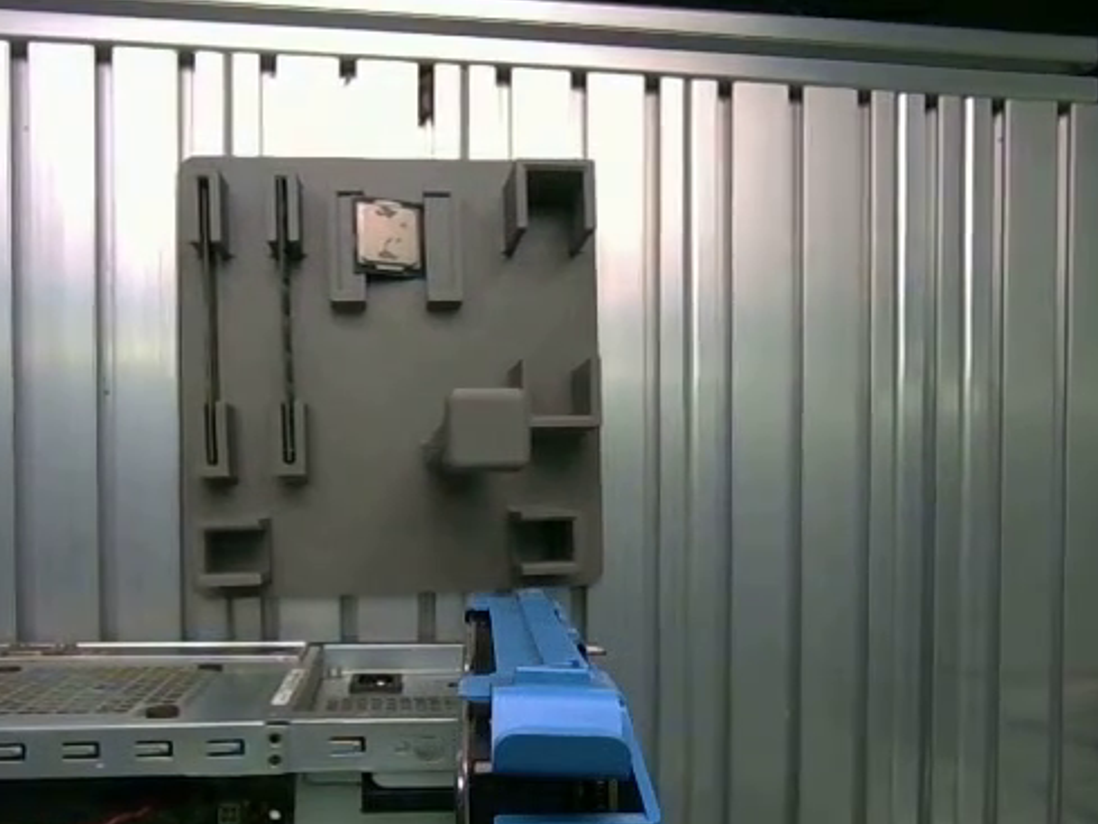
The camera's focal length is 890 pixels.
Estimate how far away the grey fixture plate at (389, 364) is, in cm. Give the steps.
Physical span ≈ 22.0 cm
Edges: (390, 160), (390, 598)
Apparent span = 598 - 160 = 438 px
Depth = focal length · physical span / apparent span = 890 · 22.0 / 438 = 44.7 cm
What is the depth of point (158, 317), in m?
0.440
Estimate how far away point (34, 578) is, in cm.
43.6
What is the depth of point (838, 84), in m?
0.480
